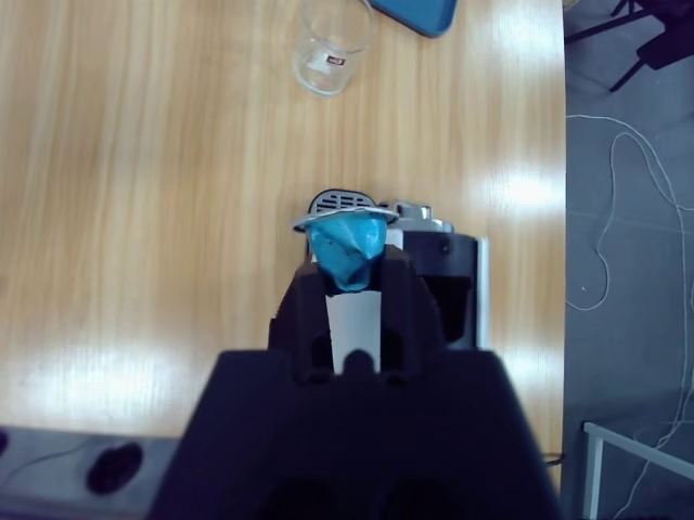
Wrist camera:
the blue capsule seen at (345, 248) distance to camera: 114 mm.
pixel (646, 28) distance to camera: 1797 mm.
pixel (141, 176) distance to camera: 314 mm.
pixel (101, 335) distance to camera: 301 mm.
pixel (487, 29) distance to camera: 463 mm.
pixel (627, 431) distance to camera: 1662 mm.
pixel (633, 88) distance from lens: 1727 mm.
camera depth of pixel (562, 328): 501 mm.
